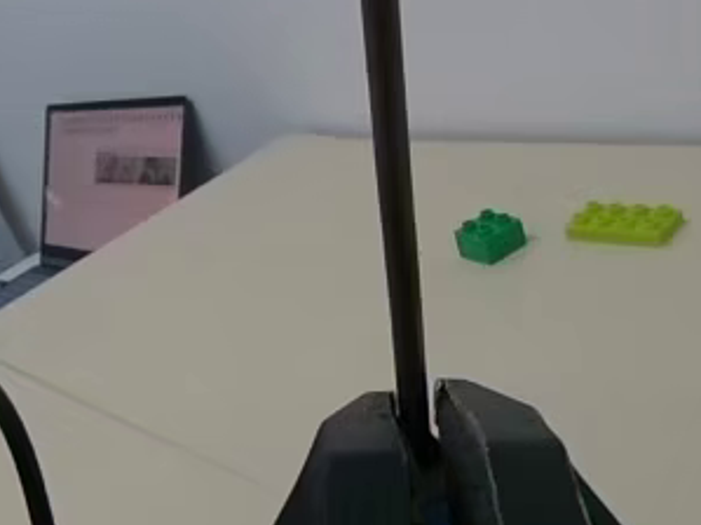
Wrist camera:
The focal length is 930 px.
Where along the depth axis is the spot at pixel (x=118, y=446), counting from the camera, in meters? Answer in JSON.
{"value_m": 0.513}
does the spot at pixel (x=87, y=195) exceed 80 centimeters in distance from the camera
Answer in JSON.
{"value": true}
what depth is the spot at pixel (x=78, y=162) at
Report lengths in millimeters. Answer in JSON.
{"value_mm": 1191}
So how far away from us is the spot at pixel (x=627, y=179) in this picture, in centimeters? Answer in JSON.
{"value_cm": 63.8}
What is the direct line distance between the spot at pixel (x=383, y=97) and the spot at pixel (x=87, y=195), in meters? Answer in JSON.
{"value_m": 1.146}
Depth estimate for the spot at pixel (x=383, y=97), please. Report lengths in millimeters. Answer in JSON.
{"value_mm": 86}
